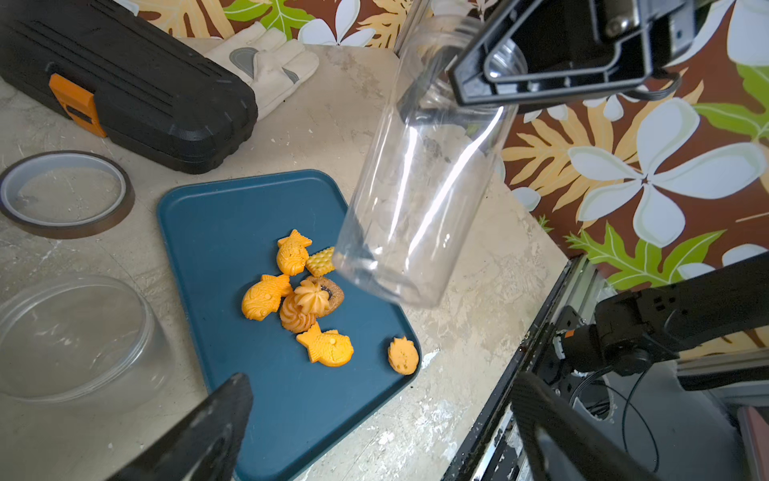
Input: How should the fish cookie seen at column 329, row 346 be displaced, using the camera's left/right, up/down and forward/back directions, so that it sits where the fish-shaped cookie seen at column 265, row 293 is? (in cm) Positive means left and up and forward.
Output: (6.9, 5.5, -0.3)
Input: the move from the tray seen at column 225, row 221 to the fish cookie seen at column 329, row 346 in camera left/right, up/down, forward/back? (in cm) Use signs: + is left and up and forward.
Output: (-13.2, -12.9, -3.2)
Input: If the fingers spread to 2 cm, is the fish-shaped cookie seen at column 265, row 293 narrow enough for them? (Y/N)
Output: N
